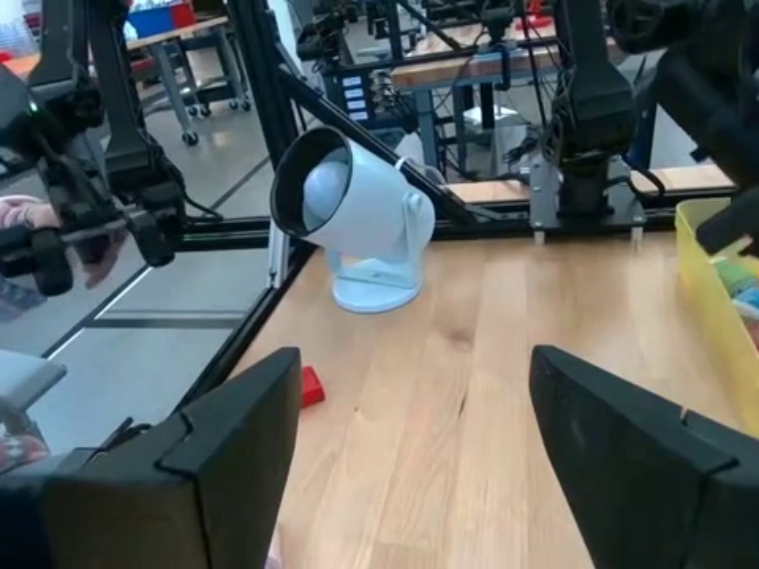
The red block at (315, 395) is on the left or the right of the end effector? Left
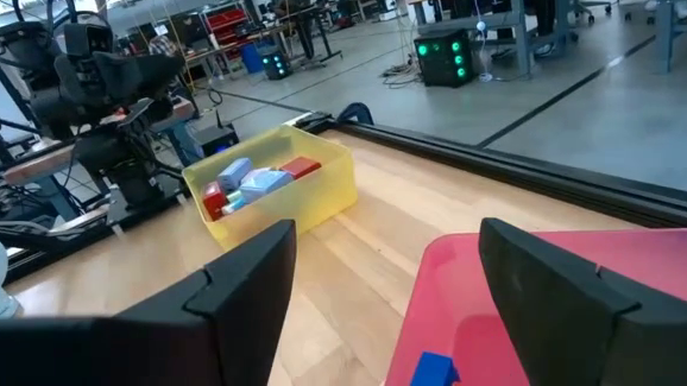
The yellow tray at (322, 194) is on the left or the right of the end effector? Left
